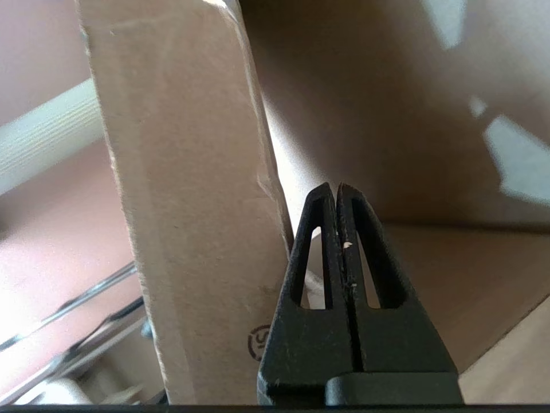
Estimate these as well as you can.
[request] depth from camera for the spot at pixel (131, 285)
Tell me briefly.
[reply] Its depth is about 141.5 cm.
[request] How far does the camera sit from the spot at pixel (504, 144)? Tell me briefly.
[reply] It's 17.1 cm away.
[request] How far would I have to move to get from the spot at pixel (545, 119) to the spot at pixel (131, 285) in a straight line? Tell me briefly.
[reply] Roughly 146.3 cm.
[request] Give me the range from the camera to the spot at pixel (475, 94). Tell me briefly.
[reply] Approximately 16.9 cm.
[request] From the camera's point of view, is the spot at pixel (549, 337) or the spot at pixel (466, 162) farther away? Tell me briefly.
[reply] I think the spot at pixel (466, 162).
